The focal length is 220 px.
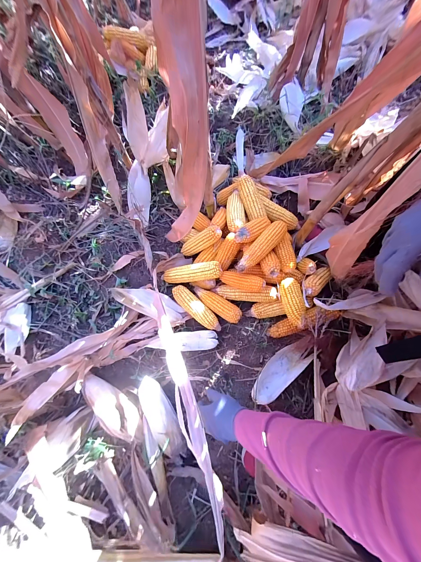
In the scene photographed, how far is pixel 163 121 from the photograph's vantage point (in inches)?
24.57

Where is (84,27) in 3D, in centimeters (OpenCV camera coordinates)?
(-27.3, -54.7, 46.6)

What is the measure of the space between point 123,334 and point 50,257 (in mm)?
388

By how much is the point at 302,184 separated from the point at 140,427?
2.850ft

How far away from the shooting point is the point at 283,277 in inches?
23.49

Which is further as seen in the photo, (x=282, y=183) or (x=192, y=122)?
(x=282, y=183)

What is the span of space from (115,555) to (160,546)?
244 millimetres

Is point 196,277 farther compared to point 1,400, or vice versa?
point 196,277

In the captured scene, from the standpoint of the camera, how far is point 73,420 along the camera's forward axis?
583 millimetres

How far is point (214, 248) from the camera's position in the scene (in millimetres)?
646

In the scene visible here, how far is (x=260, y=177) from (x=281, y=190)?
82 millimetres

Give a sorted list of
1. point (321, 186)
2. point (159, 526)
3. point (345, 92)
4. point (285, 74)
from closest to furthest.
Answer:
point (159, 526), point (321, 186), point (285, 74), point (345, 92)

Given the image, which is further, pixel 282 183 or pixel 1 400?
pixel 282 183

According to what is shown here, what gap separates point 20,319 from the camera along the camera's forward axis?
67.5 centimetres

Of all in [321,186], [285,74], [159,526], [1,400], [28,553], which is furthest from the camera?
[285,74]

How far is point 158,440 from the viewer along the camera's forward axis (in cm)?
56.4

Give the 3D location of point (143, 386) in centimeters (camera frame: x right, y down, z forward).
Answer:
(-19.5, 30.8, 62.9)

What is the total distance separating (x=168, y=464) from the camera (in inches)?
23.81

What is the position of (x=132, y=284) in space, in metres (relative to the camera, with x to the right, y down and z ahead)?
(-0.252, 0.011, 0.692)

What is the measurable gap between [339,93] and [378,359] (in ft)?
3.694

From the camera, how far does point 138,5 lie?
1.054 m

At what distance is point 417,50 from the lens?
323mm

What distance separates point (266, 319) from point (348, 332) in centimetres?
21.7
